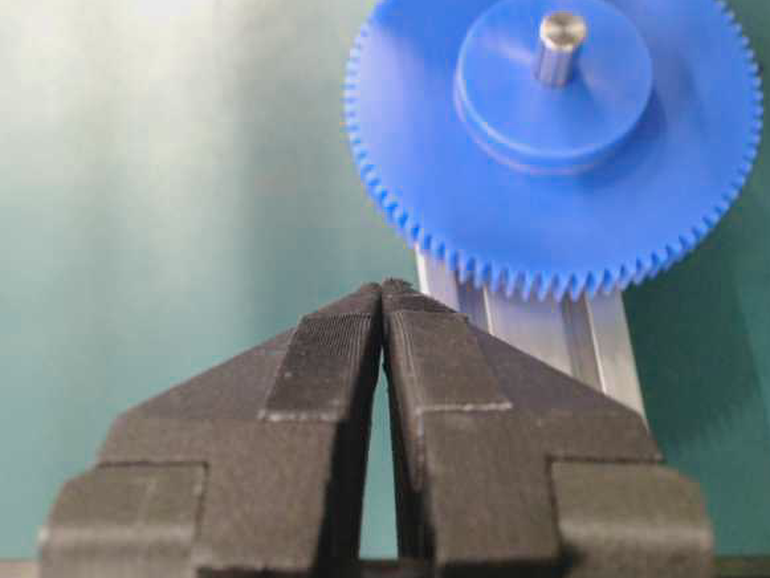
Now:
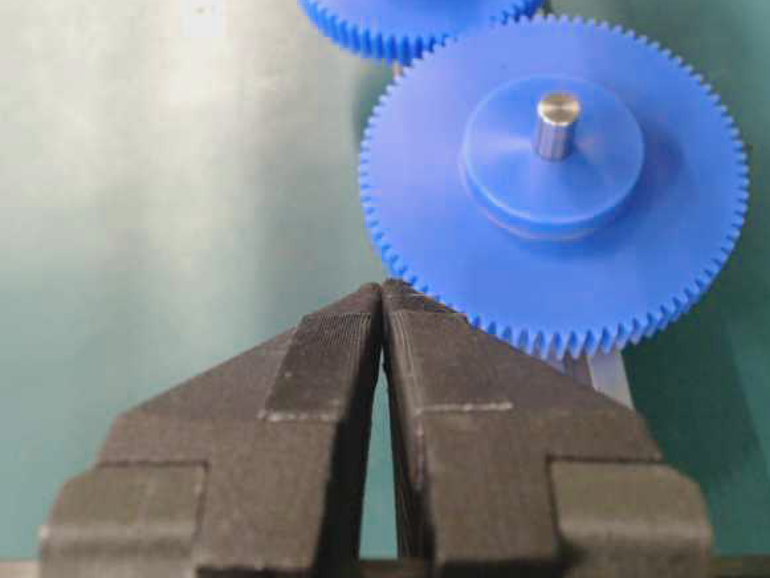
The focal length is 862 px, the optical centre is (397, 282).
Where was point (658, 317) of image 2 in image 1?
[662, 257]
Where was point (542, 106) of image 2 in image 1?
[545, 28]
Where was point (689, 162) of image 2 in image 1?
[701, 88]
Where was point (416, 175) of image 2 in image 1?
[406, 102]
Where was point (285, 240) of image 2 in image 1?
[267, 166]
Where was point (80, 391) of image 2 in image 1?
[54, 327]
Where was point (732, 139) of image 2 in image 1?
[746, 63]
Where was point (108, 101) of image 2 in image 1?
[73, 11]
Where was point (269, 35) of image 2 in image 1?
out of view
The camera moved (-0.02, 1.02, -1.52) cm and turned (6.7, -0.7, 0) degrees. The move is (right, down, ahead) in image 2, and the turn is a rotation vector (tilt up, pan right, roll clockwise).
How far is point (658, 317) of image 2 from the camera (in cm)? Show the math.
In image 1: (662, 257)
Lens distortion: small
Without the rotation = (662, 257) rotated by (-6.7, 0.7, 0) degrees = (675, 358)
Disparity in y = 358 - 317 = 41 px
Pixels from centre = 358 - 282 = 76 px
Depth = (focal length * move down - pixels from centre * move ahead) / disparity = (862 * 1.02 - 76 * (-1.52)) / 41 = (879.24 - (-115.52)) / 41 = 994.76 / 41 = 24.3 cm
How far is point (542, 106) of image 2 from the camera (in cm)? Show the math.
In image 1: (545, 28)
Lens distortion: small
Without the rotation = (545, 28) rotated by (-6.7, 0.7, 0) degrees = (552, 134)
Disparity in y = 134 - 106 = 28 px
Pixels from centre = 134 - 282 = -148 px
Depth = (focal length * move down - pixels from centre * move ahead) / disparity = (862 * 1.02 - (-148) * (-1.52)) / 28 = (879.24 - 224.96) / 28 = 654.28 / 28 = 23.4 cm
